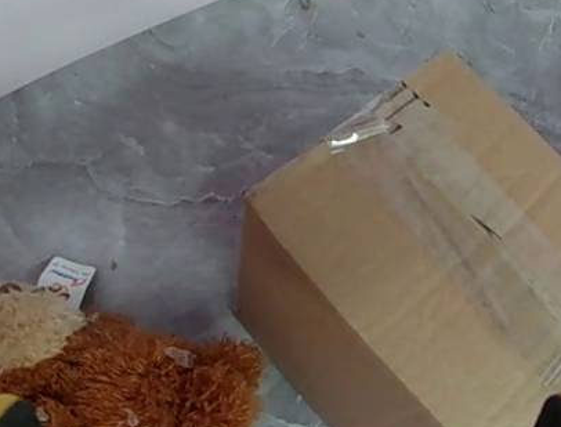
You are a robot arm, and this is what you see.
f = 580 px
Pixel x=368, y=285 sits 21.6 cm from the camera.
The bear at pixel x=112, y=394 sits 25.7 cm from the camera.
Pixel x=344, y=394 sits 27.2 cm from the camera.
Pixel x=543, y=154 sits 24.5 cm from the camera.
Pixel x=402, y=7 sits 50.0 cm from the camera.
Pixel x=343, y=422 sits 30.8 cm from the camera.
